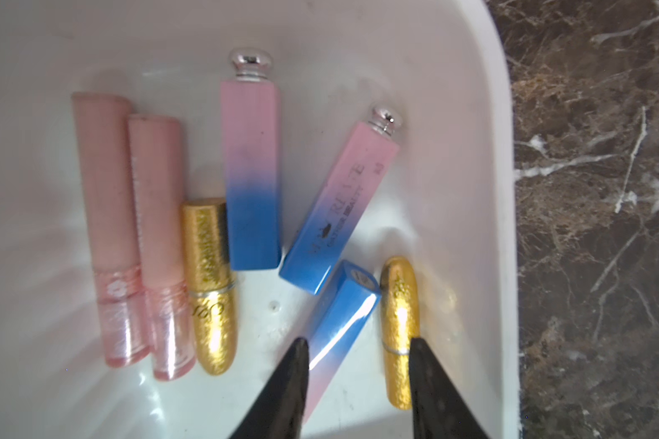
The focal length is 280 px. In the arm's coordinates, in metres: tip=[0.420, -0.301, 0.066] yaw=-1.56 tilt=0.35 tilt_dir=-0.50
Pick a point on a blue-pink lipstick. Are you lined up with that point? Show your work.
Blue-pink lipstick: at (345, 321)
Where the gripper would land: (348, 306)
Gap right in the picture ≈ -0.001 m
Gap up in the picture ≈ -0.007 m
Picture right, in the arm's axes = (cos(yaw), sin(yaw)) = (cos(-1.56), sin(-1.56)) = (0.011, -1.000)
Picture up, in the arm's axes = (-sin(yaw), cos(yaw)) = (1.000, 0.011)
Move = gap right * picture right + gap up * picture up = -0.001 * (0.011, -1.000) + (-0.007) * (1.000, 0.011) = (-0.007, 0.001) m
Goal = tip + move = (0.420, -0.301) + (-0.007, 0.001) = (0.413, -0.300) m
Length of the move = sqrt((-0.007)^2 + 0.001^2) = 0.007 m
Lined up (within 0.02 m)? 0.007 < 0.02, so yes
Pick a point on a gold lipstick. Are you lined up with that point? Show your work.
Gold lipstick: at (401, 334)
Where the gripper would land: (348, 306)
Gap right in the picture ≈ 0.025 m
Gap up in the picture ≈ -0.017 m
Picture right, in the arm's axes = (cos(yaw), sin(yaw)) = (cos(-1.56), sin(-1.56)) = (0.011, -1.000)
Picture up, in the arm's axes = (-sin(yaw), cos(yaw)) = (1.000, 0.011)
Move = gap right * picture right + gap up * picture up = 0.025 * (0.011, -1.000) + (-0.017) * (1.000, 0.011) = (-0.017, -0.025) m
Goal = tip + move = (0.420, -0.301) + (-0.017, -0.025) = (0.403, -0.326) m
Length of the move = sqrt((-0.017)^2 + (-0.025)^2) = 0.030 m
Lined up (within 0.02 m)? 0.030 >= 0.02, so no
